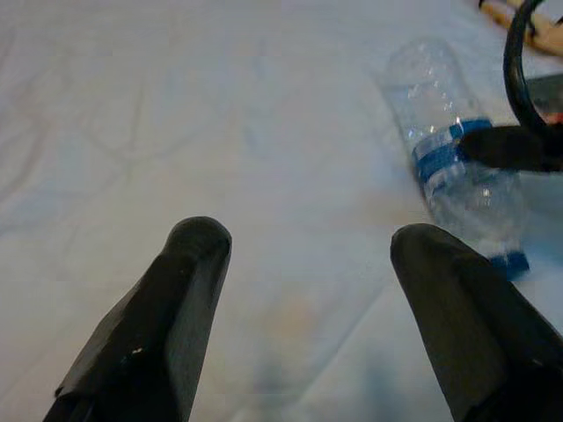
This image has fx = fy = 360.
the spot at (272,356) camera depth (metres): 0.21
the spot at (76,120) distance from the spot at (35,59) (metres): 0.14
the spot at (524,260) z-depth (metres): 0.23
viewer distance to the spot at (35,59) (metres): 0.39
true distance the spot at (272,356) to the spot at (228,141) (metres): 0.18
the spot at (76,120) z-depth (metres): 0.33
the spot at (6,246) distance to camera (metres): 0.24
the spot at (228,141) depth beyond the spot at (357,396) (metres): 0.10
